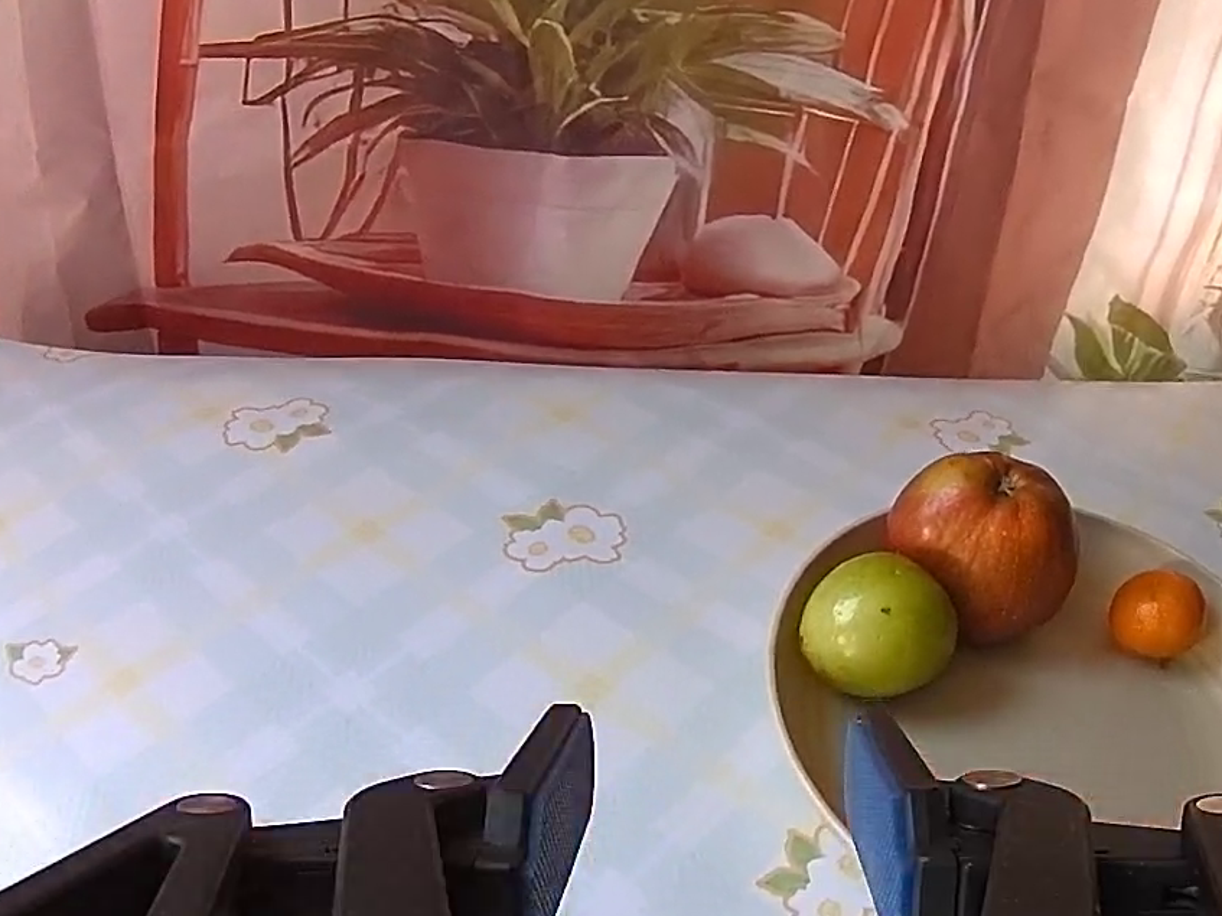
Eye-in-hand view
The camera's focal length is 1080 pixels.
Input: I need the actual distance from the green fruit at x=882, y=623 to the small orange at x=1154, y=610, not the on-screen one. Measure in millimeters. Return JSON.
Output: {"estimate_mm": 111}
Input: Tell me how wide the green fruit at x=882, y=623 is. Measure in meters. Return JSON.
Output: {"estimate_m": 0.046}
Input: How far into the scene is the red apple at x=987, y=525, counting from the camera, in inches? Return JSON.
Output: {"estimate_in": 13.3}
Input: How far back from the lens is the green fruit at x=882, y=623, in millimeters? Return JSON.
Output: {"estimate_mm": 319}
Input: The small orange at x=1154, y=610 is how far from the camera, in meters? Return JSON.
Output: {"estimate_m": 0.354}
